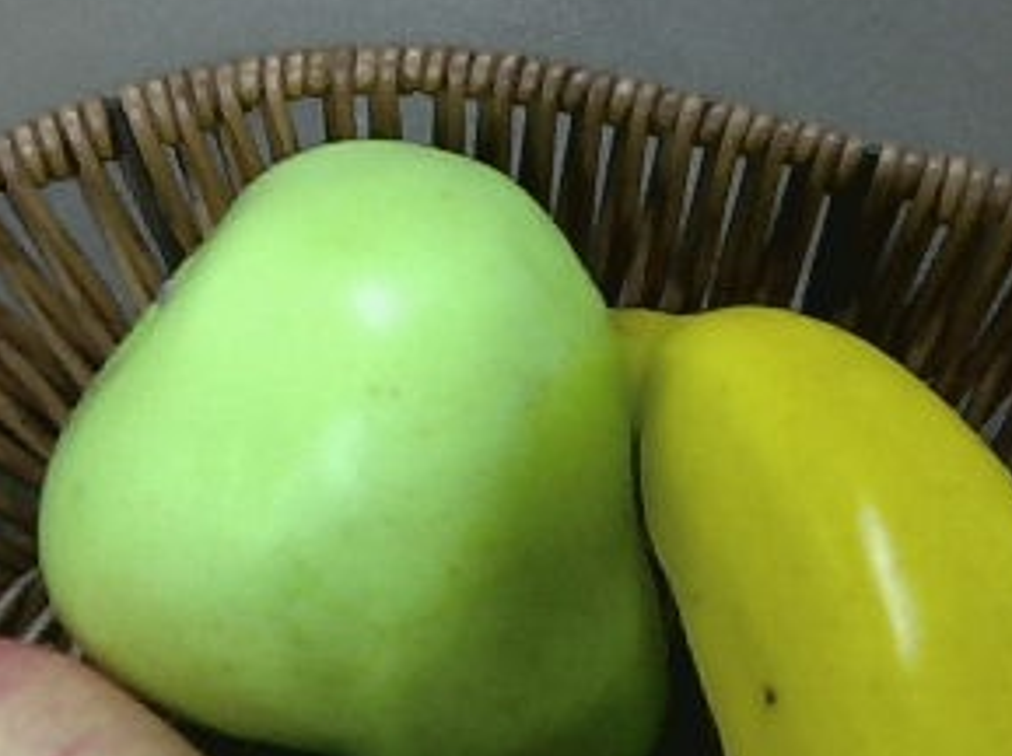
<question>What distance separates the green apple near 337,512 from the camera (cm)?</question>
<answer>~17.1 centimeters.</answer>
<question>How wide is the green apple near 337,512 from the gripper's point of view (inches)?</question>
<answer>~2.6 inches.</answer>
